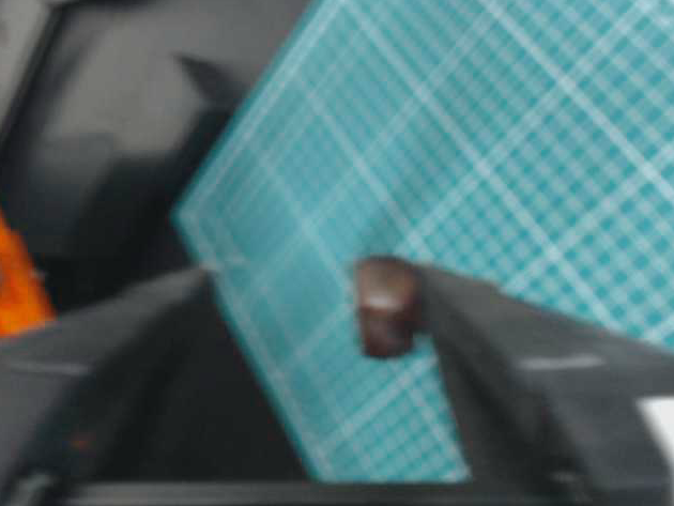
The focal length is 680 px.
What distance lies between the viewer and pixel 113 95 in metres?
0.526

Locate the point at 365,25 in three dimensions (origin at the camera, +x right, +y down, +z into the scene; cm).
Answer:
(1.5, -12.2, 36.4)

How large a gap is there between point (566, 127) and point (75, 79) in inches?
16.80

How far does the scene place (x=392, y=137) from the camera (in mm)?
352

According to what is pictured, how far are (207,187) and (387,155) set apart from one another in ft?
0.489

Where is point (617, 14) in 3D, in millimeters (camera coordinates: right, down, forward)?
(115, -98, 278)

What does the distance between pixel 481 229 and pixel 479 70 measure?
7.5 cm

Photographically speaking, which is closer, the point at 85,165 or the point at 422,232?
the point at 422,232

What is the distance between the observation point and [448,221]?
33.1 centimetres

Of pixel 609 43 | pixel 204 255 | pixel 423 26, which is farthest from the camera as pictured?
pixel 204 255

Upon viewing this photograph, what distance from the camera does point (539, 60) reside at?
30.0cm

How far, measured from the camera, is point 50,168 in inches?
23.26

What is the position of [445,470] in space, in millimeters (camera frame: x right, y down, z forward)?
(53, 106, 333)

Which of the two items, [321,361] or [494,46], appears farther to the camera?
[321,361]

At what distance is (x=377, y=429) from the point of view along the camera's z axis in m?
0.360

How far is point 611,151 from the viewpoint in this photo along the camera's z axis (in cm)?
28.1

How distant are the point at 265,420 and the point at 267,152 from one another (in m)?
0.166

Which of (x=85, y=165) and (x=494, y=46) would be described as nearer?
(x=494, y=46)

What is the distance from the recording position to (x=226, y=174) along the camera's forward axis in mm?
438

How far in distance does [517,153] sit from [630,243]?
64mm

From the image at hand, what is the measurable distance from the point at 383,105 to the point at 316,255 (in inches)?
3.62

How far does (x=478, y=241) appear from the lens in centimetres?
32.0

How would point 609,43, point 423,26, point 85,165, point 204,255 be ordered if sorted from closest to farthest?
point 609,43, point 423,26, point 204,255, point 85,165
